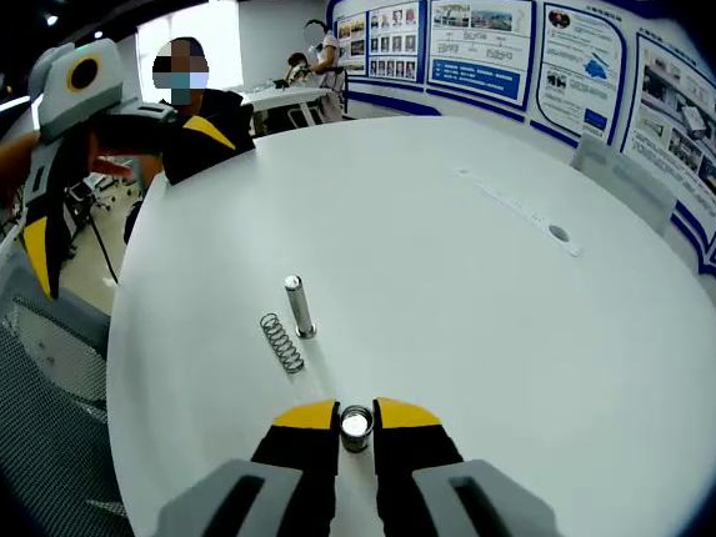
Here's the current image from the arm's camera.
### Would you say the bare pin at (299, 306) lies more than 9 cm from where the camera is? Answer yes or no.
yes

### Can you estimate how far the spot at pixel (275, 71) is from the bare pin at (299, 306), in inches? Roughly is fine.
Roughly 184 in.

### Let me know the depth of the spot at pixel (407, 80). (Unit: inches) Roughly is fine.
96 in, roughly.

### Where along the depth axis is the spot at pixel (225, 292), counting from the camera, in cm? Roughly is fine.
About 23 cm.

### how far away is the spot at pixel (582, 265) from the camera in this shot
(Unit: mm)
It's roughly 268 mm from the lens.

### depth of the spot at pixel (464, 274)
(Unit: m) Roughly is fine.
It's 0.25 m away.

